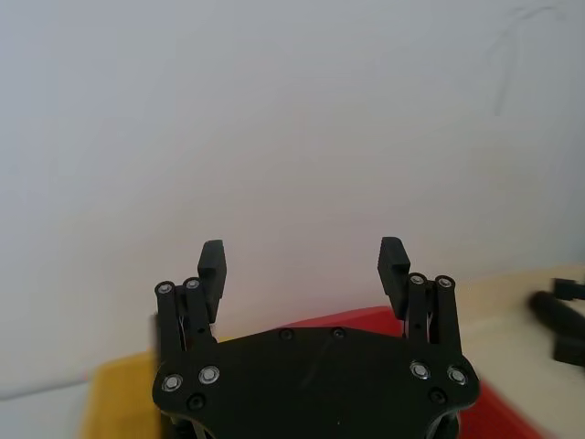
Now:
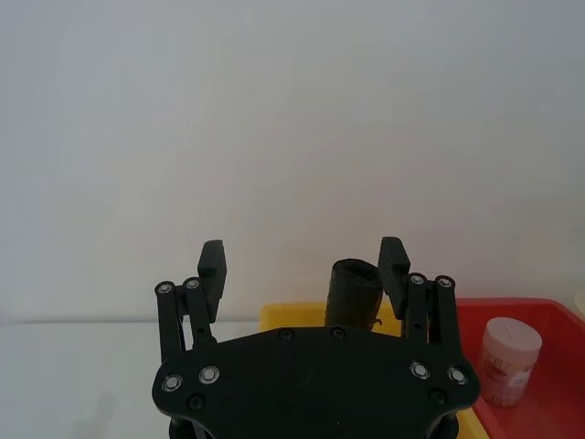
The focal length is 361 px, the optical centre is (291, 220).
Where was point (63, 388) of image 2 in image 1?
out of view
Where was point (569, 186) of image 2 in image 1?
[406, 198]
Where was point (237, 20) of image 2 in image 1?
[34, 34]
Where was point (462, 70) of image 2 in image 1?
[295, 94]
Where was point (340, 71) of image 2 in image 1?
[168, 94]
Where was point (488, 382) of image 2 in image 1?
hidden
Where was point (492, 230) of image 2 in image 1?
[344, 245]
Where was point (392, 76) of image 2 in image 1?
[225, 99]
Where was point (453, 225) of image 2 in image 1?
[308, 244]
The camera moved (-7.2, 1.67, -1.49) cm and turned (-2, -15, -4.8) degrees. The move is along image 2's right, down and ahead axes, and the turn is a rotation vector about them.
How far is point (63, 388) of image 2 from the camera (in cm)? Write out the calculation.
Match in image 1: out of view, so can't triangulate
Estimated depth ≈ 40.2 cm
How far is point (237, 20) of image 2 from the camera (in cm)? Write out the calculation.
Match in image 1: (34, 34)
Lens distortion: small
Without the rotation = (34, 34) rotated by (2, 15, 4.8) degrees = (167, 28)
Shift in x = 167 − 237 = -70 px
Pixels from centre = 167 − 291 = -124 px
Depth = (focal length × move right − pixels from centre × move ahead) / shift = (361 × (-7.2) − (-124) × (-1.49)) / (-70) = (-2599.2 − 184.76) / (-70) = -2783.96 / (-70) = 39.8 cm
